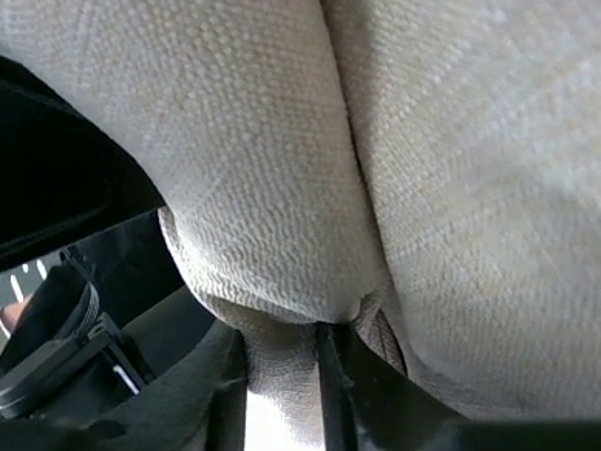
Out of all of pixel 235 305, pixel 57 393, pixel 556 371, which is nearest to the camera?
pixel 556 371

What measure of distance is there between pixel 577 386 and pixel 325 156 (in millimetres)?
57

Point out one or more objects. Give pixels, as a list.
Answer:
- napkin [496,87]

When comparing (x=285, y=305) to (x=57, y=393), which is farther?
(x=57, y=393)

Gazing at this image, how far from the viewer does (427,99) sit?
0.096 metres

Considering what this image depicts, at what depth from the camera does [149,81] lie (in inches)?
3.61

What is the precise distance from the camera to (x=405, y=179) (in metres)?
0.106

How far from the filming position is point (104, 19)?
0.085 m

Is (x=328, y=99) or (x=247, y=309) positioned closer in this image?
(x=328, y=99)

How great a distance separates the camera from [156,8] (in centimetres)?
8.5

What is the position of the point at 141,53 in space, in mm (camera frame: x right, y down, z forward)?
(-23, -25, 89)

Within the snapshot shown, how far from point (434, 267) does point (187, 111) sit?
52mm

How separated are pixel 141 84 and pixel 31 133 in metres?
0.021

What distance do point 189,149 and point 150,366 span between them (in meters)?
0.216

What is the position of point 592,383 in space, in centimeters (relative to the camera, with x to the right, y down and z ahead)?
(4.7, 2.6, 9.8)

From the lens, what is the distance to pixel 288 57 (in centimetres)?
9.6

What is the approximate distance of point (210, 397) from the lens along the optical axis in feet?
0.281

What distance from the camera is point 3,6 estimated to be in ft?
0.282
